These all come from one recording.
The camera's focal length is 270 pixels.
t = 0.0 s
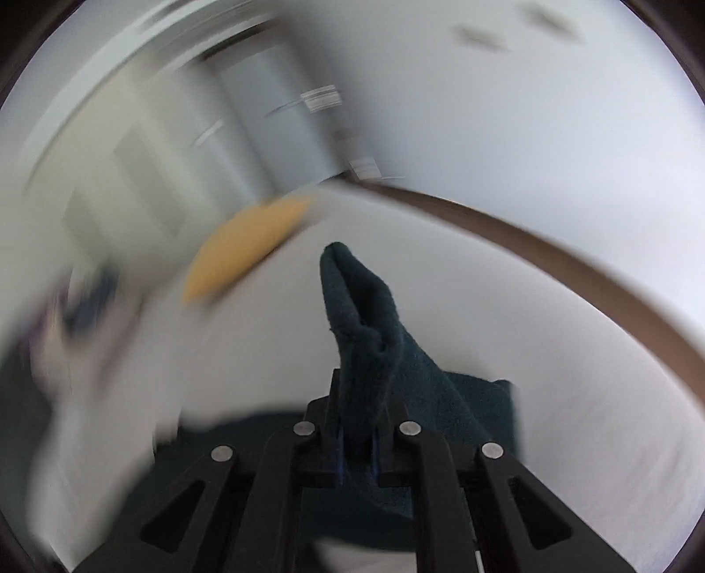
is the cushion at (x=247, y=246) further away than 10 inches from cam Yes
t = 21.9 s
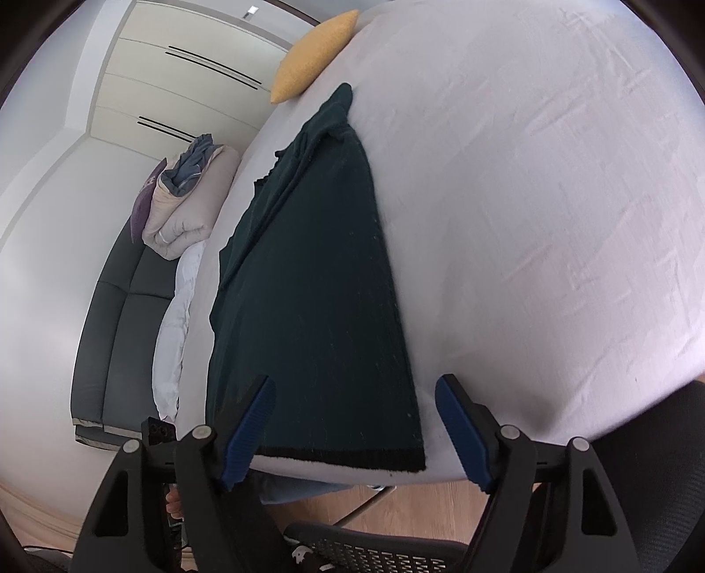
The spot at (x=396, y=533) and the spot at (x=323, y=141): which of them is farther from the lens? The spot at (x=396, y=533)
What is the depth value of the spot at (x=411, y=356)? 5.2 inches
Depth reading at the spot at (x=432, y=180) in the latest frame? 6.0 inches
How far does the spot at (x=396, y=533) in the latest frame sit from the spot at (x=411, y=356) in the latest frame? 32.5 inches
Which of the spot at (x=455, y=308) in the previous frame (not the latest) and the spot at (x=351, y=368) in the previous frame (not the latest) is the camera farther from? The spot at (x=455, y=308) in the previous frame (not the latest)
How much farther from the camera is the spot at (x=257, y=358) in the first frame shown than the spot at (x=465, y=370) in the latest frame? 12.5 inches
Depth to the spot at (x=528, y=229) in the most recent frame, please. 3.7 inches
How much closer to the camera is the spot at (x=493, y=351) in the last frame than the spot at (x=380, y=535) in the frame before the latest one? 2.5 inches
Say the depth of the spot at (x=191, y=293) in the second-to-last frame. 23.2 inches
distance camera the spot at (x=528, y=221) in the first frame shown 47.1 inches
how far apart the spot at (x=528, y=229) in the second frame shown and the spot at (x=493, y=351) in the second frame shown 2.1 inches
